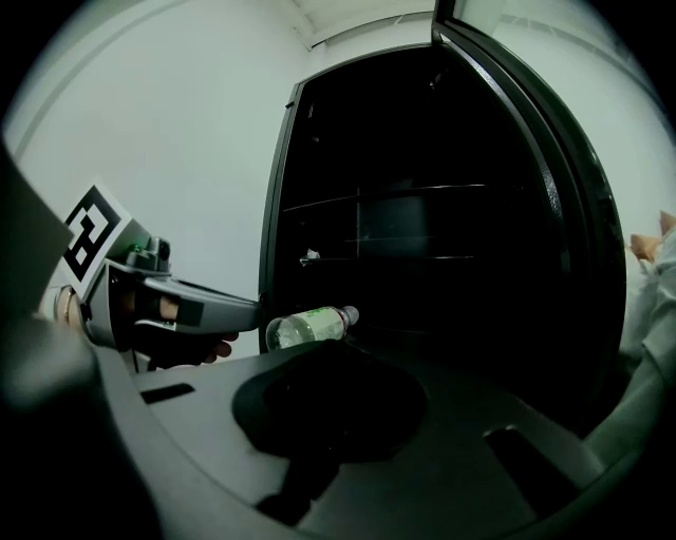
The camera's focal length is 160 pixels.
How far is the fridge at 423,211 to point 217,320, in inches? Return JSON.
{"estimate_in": 19.7}

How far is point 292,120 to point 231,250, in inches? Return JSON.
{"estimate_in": 17.4}

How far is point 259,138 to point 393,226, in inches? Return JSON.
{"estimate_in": 27.2}

